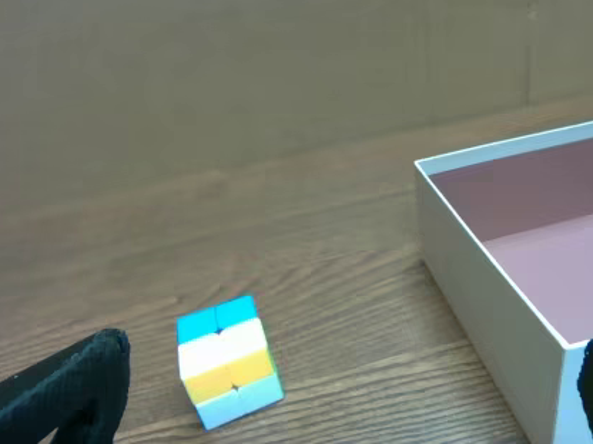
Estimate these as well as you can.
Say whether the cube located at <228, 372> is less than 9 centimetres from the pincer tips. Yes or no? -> no
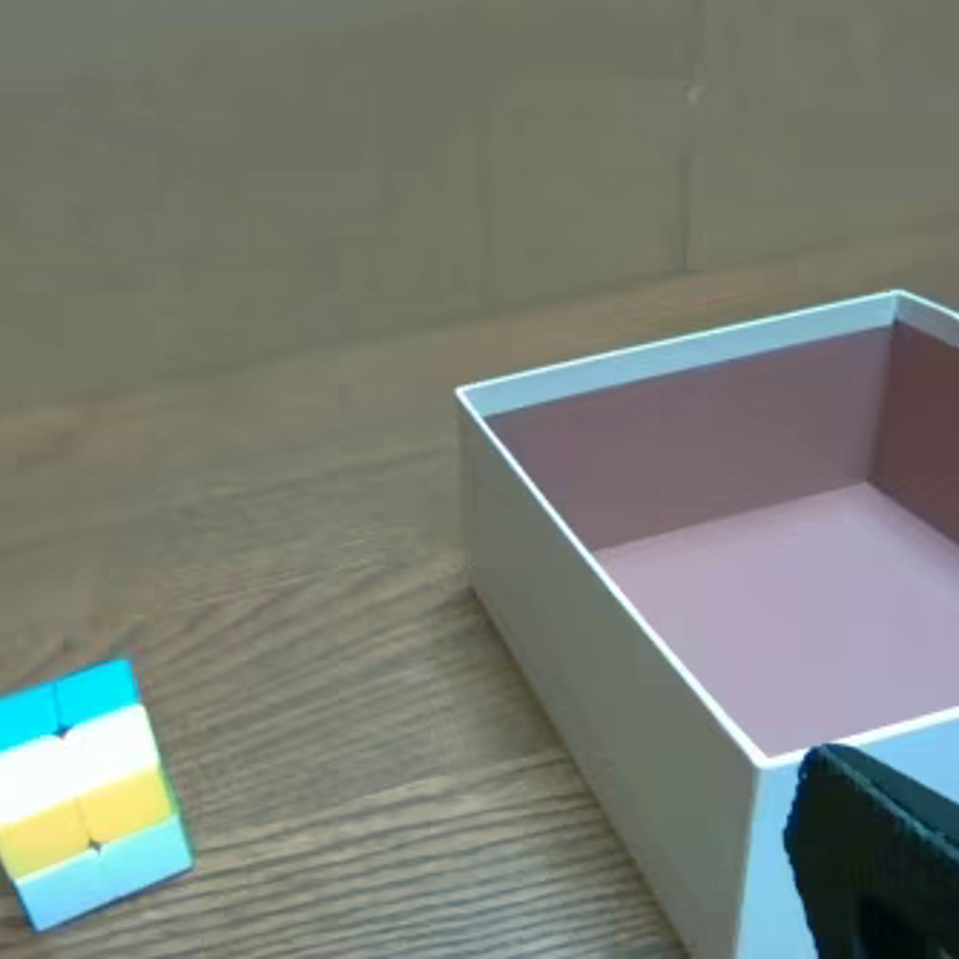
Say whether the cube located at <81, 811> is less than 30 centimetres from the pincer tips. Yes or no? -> yes
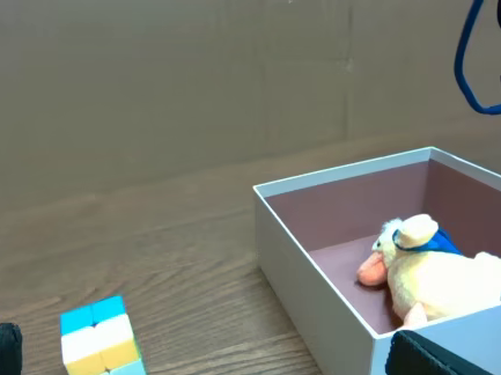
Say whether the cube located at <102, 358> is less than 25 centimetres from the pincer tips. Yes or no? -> yes
